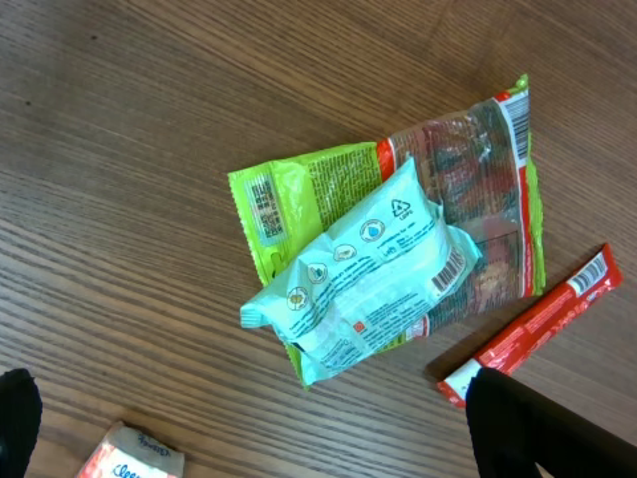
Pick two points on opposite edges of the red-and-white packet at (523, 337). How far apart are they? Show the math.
Physical span: about 15.2 cm
Endpoints: (448, 400), (615, 262)
Span in the image = sqrt((615 - 448)^2 + (400 - 262)^2) = 217 px
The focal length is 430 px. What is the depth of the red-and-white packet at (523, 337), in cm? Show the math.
Distance = focal length * physical span / span in the image = 430 * 15.2 / 217 = 30.1 cm
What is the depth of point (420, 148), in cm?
23.2
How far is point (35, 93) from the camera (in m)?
0.211
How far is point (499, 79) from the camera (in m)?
0.252
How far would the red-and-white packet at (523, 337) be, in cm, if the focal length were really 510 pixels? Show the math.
Distance = focal length * physical span / span in the image = 510 * 15.2 / 217 = 35.7 cm
